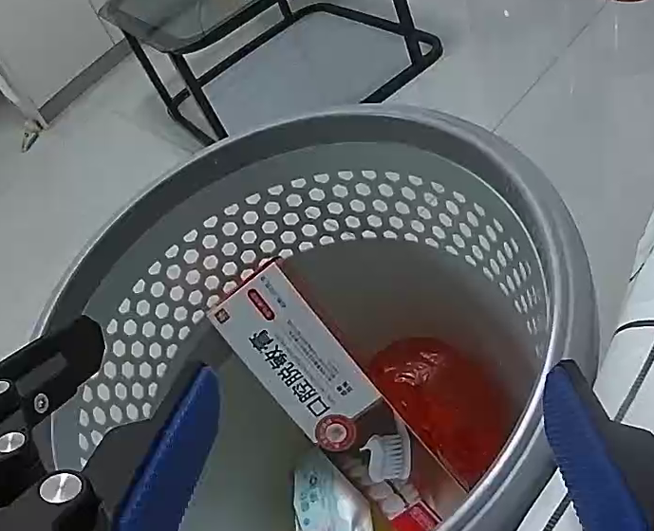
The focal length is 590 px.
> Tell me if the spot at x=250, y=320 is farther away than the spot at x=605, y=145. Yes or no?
no
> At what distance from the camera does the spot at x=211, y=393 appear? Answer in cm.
11.6 centimetres
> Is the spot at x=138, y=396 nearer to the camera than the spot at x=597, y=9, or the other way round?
the spot at x=138, y=396
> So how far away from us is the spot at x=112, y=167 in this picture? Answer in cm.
175.5 centimetres
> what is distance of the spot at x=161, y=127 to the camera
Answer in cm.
180.0 centimetres
